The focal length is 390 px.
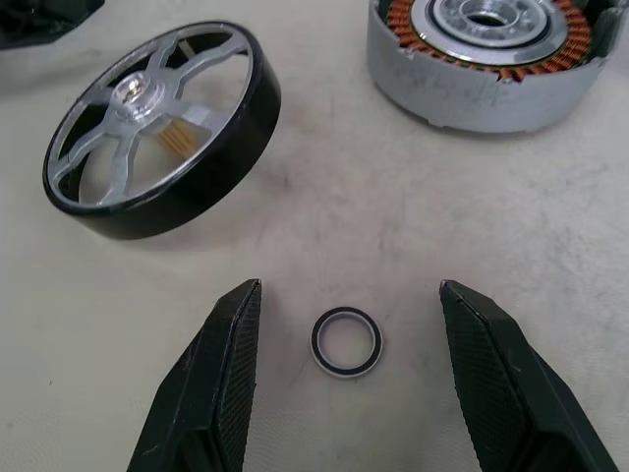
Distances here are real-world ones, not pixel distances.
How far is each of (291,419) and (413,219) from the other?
72 millimetres

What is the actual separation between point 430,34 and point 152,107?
0.10m

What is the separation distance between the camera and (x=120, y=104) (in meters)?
0.12

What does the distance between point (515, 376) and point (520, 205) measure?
7.8 centimetres

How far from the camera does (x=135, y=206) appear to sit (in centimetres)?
10.0

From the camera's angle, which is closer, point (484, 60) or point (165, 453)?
point (165, 453)

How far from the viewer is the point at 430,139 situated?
0.15 metres

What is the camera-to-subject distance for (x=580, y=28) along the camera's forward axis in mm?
143

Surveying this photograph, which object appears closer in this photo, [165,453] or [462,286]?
[165,453]

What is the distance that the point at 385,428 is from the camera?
98mm

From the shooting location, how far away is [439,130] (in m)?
0.15

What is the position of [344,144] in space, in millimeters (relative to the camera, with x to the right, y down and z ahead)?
(13, -35, 148)

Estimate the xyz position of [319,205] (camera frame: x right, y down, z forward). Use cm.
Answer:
(0.4, -1.0, 13.4)

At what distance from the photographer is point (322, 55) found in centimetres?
17.7

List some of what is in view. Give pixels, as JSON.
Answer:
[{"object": "small ring", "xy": [347, 342]}]

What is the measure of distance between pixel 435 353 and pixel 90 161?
142 mm

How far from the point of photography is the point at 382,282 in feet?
0.39

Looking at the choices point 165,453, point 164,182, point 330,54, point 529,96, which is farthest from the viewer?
point 330,54
